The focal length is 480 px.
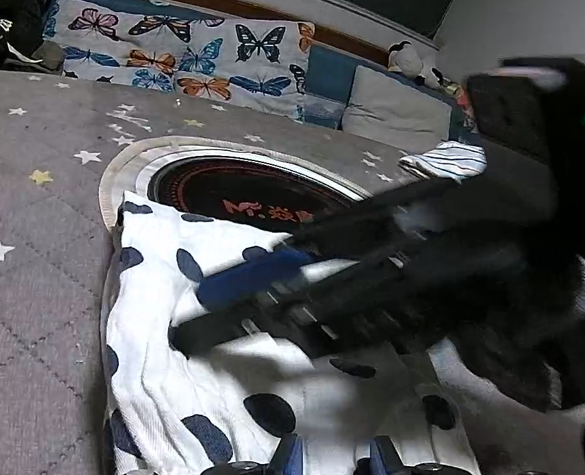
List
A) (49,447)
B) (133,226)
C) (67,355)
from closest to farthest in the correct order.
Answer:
(49,447)
(67,355)
(133,226)

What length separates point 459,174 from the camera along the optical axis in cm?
68.8

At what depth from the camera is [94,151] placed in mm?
401

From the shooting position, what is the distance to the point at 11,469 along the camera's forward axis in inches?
5.57

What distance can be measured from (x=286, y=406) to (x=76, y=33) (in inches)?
74.17

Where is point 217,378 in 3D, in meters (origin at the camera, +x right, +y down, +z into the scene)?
(-0.029, 0.053, 0.177)

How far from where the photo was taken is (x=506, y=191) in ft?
0.652

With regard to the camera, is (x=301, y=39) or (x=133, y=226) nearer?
(x=133, y=226)

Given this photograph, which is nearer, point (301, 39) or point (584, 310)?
point (584, 310)

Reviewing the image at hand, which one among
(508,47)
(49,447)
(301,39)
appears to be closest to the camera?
(49,447)

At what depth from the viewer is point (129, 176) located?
381mm

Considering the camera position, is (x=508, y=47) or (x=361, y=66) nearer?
(x=361, y=66)

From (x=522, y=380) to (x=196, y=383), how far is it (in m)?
0.147

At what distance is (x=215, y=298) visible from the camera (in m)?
0.218

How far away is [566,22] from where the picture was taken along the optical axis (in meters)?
2.098

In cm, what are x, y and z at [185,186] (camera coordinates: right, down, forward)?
(-9.0, -4.5, 40.3)

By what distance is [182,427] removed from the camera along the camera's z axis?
14.5 centimetres

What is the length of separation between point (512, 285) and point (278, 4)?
2.660m

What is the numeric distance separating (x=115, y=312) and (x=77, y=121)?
34.7cm

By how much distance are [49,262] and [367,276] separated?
18.5 centimetres

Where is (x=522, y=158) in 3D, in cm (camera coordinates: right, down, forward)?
(9.3, -3.6, 18.2)

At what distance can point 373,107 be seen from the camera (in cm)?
219.8

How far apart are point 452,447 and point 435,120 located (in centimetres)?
232.3
